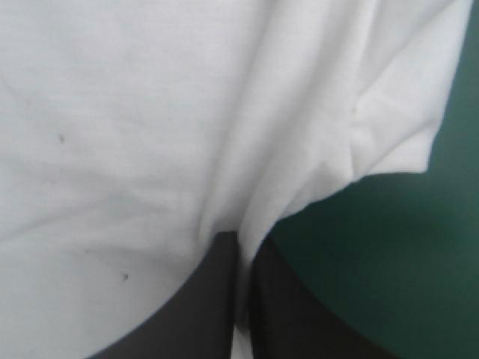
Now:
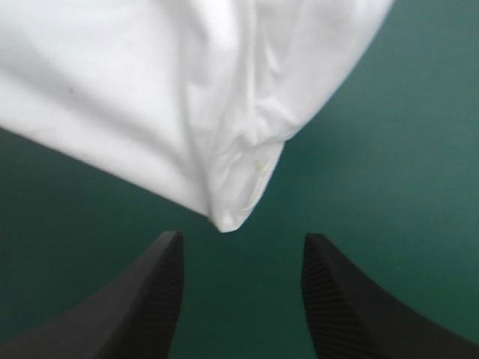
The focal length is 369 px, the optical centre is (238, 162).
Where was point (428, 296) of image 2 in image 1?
out of view
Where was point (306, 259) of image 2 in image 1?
on the gripper
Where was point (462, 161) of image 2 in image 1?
out of view
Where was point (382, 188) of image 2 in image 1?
out of view
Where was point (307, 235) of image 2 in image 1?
on the gripper
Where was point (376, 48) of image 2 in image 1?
out of view
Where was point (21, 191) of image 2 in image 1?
out of view
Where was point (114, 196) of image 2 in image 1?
out of view
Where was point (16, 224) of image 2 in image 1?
out of view
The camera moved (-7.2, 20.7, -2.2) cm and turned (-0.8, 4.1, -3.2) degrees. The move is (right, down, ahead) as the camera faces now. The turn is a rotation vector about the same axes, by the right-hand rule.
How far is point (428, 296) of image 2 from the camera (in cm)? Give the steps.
In image 1: out of view, so can't triangulate
Depth: about 20.8 cm
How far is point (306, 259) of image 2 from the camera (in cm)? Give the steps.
In image 1: it moves with the camera, so can't triangulate
Depth: about 11.5 cm
